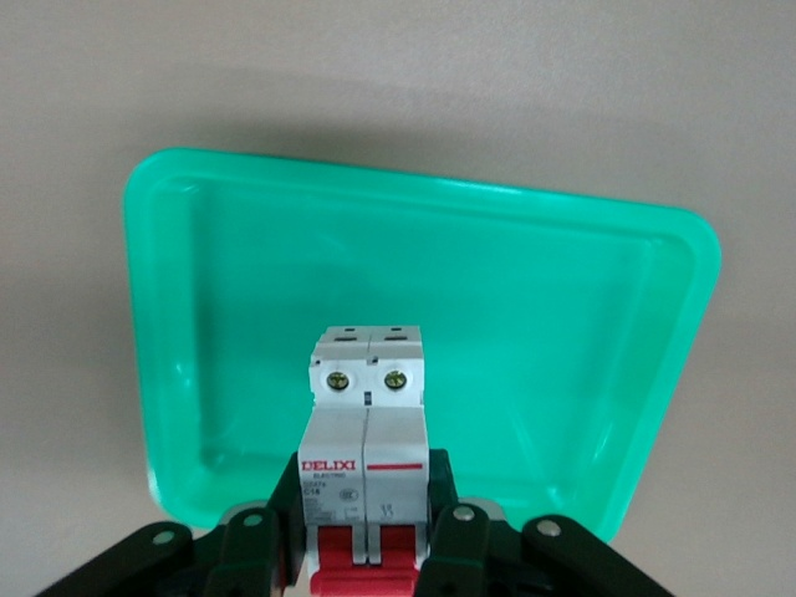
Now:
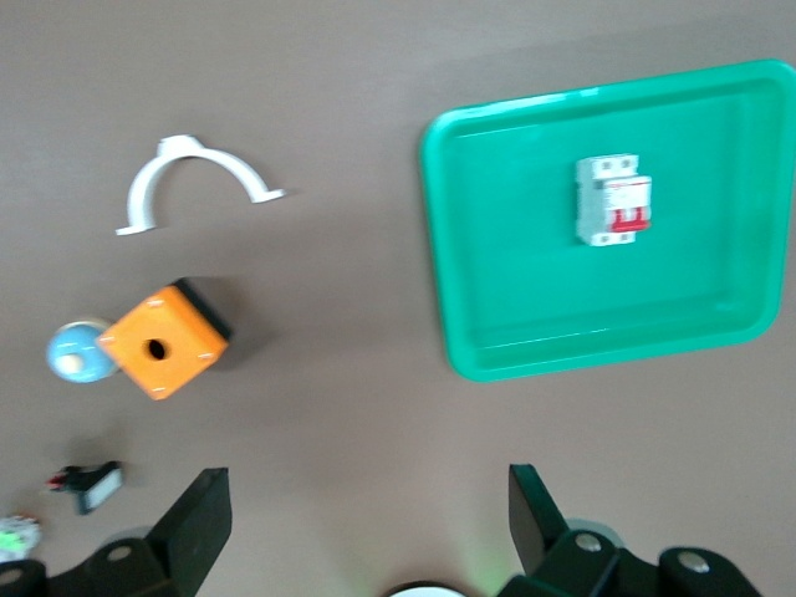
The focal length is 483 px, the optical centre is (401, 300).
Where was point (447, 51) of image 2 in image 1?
[199, 47]
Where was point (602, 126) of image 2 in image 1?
[430, 228]
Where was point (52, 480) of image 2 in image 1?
out of view
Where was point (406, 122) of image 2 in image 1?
[124, 141]
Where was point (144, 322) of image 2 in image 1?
out of view
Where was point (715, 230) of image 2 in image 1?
[565, 407]
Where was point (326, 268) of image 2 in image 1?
out of view
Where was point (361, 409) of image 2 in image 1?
[40, 508]
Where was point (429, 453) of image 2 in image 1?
hidden
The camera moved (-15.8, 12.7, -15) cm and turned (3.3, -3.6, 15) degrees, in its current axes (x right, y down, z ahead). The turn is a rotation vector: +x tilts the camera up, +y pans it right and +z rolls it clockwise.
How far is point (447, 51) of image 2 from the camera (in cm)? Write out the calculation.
In image 1: (199, 47)
Lens distortion: small
Without the rotation = (199, 47) rotated by (-3.3, 3.6, -15) degrees = (186, 141)
Shift in x = 186 - 447 = -261 px
Pixels from centre = 186 - 401 = -215 px
Depth = (focal length · move right - pixels from centre · move ahead) / shift = (483 · (-15.8) - (-215) · (-15)) / (-261) = (-7631.4 - 3225) / (-261) = -10856.4 / (-261) = 41.6 cm
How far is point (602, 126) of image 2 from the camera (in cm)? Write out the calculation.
In image 1: (430, 228)
Lens distortion: small
Without the rotation = (430, 228) rotated by (-3.3, 3.6, -15) degrees = (444, 247)
Shift in x = 444 - 602 = -158 px
Pixels from centre = 444 - 401 = 43 px
Depth = (focal length · move right - pixels from centre · move ahead) / shift = (483 · (-15.8) - 43 · (-15)) / (-158) = (-7631.4 - (-645)) / (-158) = -6986.4 / (-158) = 44.2 cm
